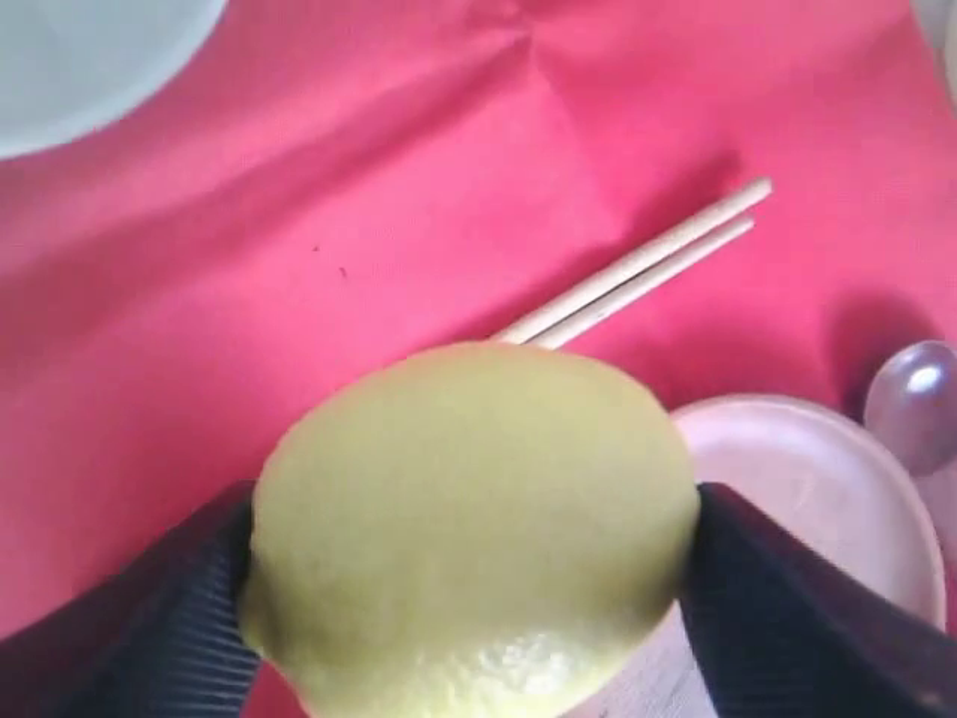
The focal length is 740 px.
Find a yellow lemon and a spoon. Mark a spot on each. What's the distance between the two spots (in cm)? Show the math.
Yellow lemon: at (471, 503), depth: about 9.2 cm
Spoon: at (914, 406), depth: about 26.3 cm
Offset in the image plane: about 15.5 cm
Depth offset = 26.3 - 9.2 = 17.1 cm
Total distance = sqrt(offset in the image plane^2 + depth offset^2) = sqrt(15.5^2 + 17.1^2) = 23.1 cm
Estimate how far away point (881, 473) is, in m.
0.26
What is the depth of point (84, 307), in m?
0.21
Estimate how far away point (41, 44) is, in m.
0.20
